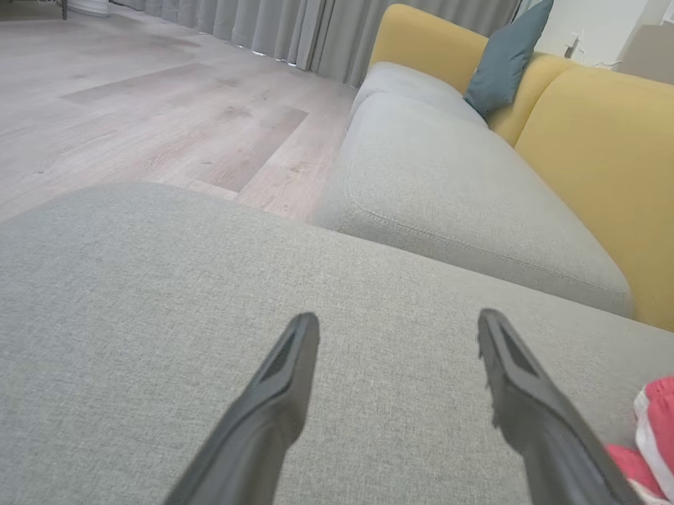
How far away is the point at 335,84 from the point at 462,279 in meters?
3.274

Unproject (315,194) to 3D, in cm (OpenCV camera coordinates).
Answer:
(-7.0, -19.7, 146.3)

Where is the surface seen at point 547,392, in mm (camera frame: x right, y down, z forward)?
(39, 26, 70)

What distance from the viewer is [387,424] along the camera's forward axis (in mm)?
231

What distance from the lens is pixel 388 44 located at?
8.831 feet

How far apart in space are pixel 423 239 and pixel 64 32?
2563 millimetres

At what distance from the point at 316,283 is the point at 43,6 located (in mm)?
3258

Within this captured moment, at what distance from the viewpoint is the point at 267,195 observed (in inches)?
52.89

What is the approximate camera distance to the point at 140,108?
167.9 cm

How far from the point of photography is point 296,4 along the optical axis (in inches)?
133.58

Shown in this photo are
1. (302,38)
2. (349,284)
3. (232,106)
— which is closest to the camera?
(349,284)

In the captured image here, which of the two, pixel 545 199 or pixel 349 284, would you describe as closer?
pixel 349 284

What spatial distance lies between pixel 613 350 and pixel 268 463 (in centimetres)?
41.0

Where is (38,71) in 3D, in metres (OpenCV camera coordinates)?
(-1.120, -0.681, 1.718)

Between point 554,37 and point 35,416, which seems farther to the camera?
point 554,37

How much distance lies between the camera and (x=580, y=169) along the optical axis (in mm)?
1023

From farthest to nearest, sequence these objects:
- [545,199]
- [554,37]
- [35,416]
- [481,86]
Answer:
[554,37], [481,86], [545,199], [35,416]

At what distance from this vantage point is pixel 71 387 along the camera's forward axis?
21.9cm

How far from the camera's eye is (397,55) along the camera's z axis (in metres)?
2.699

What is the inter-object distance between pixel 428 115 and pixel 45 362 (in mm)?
1214

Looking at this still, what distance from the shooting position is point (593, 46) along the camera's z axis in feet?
5.912

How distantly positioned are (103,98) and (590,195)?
67.17 inches

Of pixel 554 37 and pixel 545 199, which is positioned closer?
pixel 545 199
